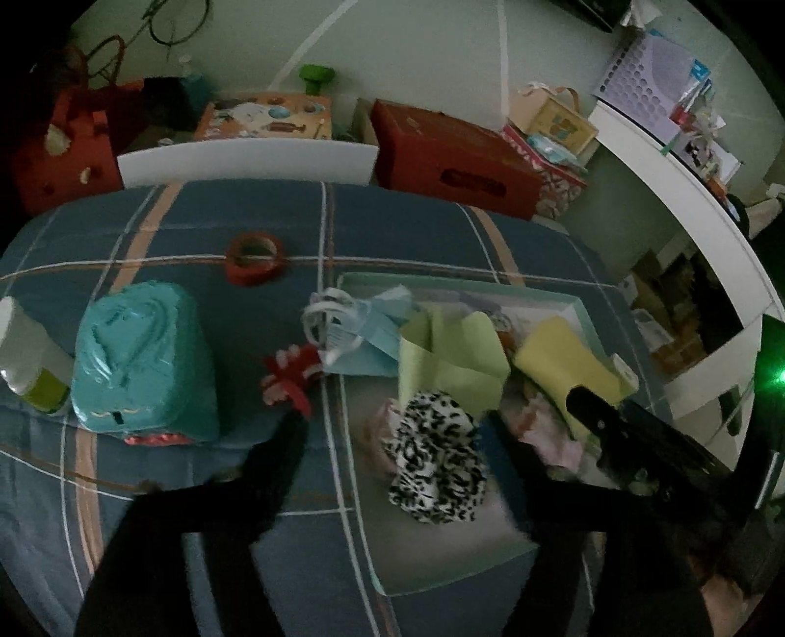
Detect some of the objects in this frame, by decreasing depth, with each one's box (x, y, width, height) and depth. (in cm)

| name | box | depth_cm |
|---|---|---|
| red box | [371, 100, 171, 120] | 43.9 |
| orange illustrated box | [194, 93, 138, 48] | 36.8 |
| red tape roll | [225, 232, 60, 55] | 25.3 |
| light green paper | [399, 307, 111, 111] | 21.8 |
| yellow sponge | [514, 316, 116, 124] | 20.7 |
| blue face mask | [303, 286, 112, 91] | 18.8 |
| leopard print scrunchie | [385, 392, 101, 131] | 15.5 |

